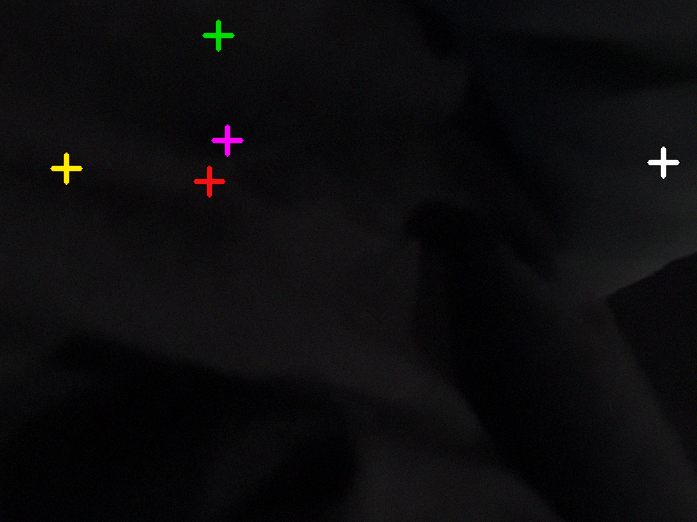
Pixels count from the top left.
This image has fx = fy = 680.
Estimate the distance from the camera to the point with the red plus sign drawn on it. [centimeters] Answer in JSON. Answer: {"value_cm": 6.5}
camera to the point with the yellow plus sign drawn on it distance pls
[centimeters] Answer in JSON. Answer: {"value_cm": 5.8}
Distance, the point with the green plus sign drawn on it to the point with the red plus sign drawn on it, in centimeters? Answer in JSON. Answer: {"value_cm": 1.4}
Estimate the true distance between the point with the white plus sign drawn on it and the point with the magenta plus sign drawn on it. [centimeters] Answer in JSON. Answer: {"value_cm": 4.3}
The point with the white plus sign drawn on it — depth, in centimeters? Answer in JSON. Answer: {"value_cm": 7.0}
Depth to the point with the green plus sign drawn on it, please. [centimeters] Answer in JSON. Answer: {"value_cm": 6.2}
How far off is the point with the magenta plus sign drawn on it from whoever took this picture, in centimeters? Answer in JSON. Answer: {"value_cm": 6.6}
